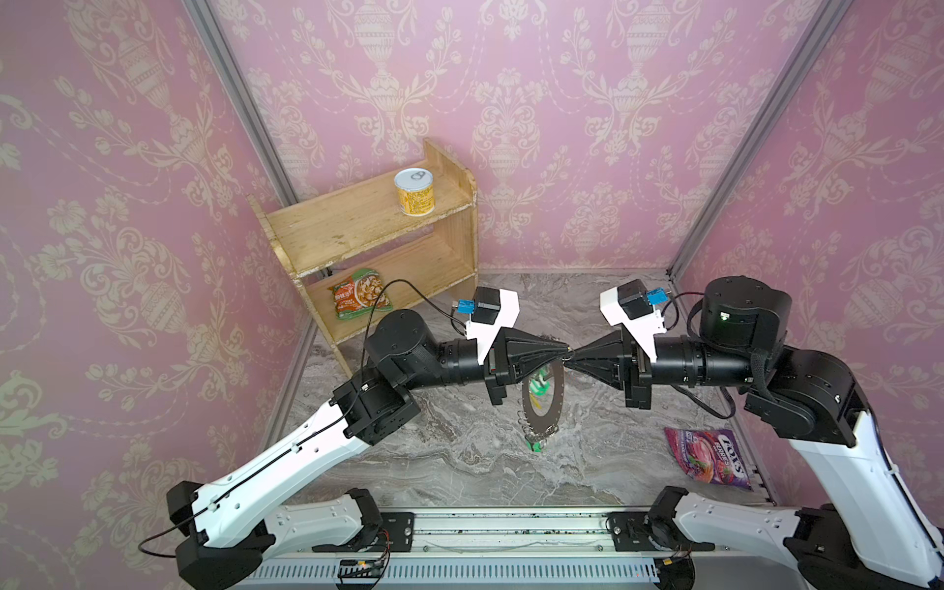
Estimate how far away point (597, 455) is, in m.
0.849
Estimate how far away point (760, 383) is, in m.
0.365
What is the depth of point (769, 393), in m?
0.353
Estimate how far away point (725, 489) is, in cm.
79.2
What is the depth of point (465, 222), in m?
0.852
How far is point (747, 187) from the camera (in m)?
0.951
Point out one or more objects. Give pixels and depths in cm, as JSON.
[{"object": "yellow tin can", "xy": [415, 188], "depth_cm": 70.1}]
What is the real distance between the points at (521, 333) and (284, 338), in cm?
84.4
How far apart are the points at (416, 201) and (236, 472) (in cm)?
51.7
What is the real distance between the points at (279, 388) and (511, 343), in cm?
84.5
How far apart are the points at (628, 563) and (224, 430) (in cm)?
87.8
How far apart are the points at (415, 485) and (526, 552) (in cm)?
26.7
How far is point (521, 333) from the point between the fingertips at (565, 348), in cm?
5.8
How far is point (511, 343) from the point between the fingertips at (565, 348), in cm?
7.2
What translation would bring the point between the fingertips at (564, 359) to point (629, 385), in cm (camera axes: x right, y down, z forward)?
7.0, 2.5, -3.7
